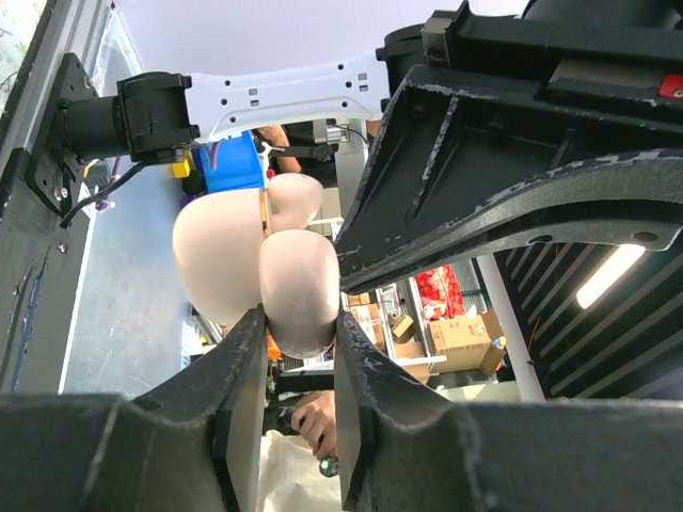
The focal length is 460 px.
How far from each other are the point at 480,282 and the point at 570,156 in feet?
14.704

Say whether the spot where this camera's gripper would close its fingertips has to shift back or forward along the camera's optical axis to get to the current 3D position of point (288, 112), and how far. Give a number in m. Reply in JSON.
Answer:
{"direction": "forward", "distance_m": 0.296}

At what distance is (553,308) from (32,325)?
3891 millimetres

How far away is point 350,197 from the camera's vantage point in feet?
3.967

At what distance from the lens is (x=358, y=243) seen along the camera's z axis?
0.557 feet

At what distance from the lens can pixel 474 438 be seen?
35mm

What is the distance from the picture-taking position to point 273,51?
788 millimetres

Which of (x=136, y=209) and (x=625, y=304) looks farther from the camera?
(x=625, y=304)

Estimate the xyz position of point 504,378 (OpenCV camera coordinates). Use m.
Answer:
(1.450, 1.098, 4.219)

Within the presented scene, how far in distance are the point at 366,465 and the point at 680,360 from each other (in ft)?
10.417

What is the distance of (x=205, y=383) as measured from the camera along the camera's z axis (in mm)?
83

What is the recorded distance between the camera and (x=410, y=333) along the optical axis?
4.052 metres

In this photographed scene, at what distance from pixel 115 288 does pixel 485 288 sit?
4.199 metres

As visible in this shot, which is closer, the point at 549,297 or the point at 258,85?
the point at 258,85

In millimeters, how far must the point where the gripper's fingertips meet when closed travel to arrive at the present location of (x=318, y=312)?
24

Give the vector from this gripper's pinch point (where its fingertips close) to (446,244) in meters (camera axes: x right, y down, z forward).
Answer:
(0.051, -0.024, 0.020)

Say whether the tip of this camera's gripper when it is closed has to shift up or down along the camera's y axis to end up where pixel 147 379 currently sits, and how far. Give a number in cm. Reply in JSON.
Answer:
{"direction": "down", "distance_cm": 15.0}

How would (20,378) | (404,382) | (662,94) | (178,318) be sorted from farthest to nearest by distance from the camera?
(178,318)
(20,378)
(662,94)
(404,382)

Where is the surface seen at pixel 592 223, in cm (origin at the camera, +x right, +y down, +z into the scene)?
(8.8, -1.1, 16.8)

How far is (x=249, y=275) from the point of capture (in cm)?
13.1

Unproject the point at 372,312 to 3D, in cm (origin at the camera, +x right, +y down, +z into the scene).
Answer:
(26.7, 49.3, 407.7)

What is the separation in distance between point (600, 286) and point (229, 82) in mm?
3225

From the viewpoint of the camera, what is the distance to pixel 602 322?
3.197m

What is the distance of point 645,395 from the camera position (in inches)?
113.95

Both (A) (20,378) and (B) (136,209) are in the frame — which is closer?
(A) (20,378)

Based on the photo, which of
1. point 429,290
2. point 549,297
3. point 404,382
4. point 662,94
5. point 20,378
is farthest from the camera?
point 429,290

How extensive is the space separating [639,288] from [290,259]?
3234 millimetres
